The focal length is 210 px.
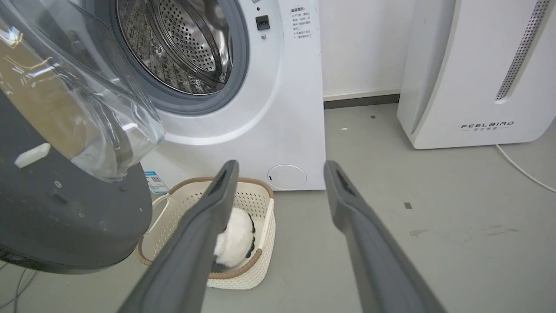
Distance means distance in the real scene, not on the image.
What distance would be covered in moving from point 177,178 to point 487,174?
930 mm

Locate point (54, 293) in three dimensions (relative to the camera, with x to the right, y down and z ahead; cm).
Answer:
(-63.7, 40.1, 56.7)

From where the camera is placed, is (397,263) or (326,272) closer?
(397,263)

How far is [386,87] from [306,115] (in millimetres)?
630

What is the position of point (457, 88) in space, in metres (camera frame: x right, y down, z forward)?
(0.471, -0.170, 0.539)

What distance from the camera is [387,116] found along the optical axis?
89.7 centimetres

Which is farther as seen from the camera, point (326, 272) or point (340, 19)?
point (340, 19)

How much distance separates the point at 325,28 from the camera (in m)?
0.783

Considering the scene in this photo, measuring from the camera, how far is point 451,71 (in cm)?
51.3

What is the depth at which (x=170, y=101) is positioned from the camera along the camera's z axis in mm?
526

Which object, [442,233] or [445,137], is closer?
[442,233]

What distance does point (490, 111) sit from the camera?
57.2cm

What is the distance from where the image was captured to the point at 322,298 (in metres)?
0.454

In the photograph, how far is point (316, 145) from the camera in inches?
20.59

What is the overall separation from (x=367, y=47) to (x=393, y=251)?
92.1cm

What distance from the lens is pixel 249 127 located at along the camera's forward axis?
512 millimetres

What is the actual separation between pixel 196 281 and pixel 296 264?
521 mm
